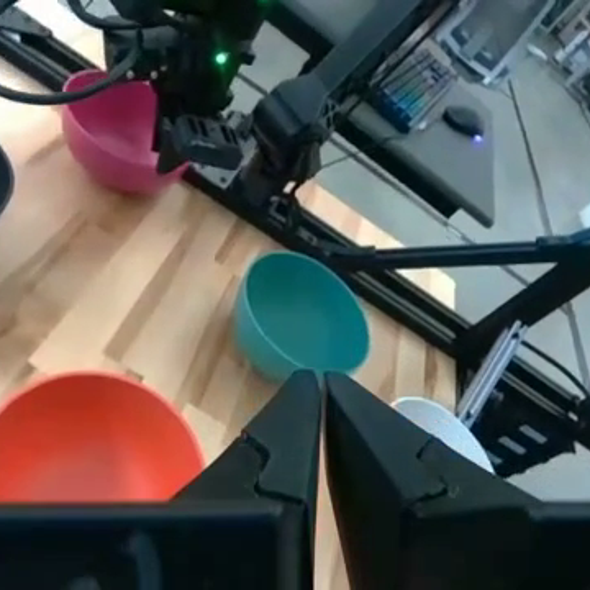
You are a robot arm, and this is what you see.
With respect to the fingers, the red bowl seen at (87, 441) is located on the left.
The axial distance from the jaws to the red bowl seen at (87, 441) is 238 mm.
In the gripper's frame, the red bowl seen at (87, 441) sits relative to its pointing line, up or down, at 179 mm down.
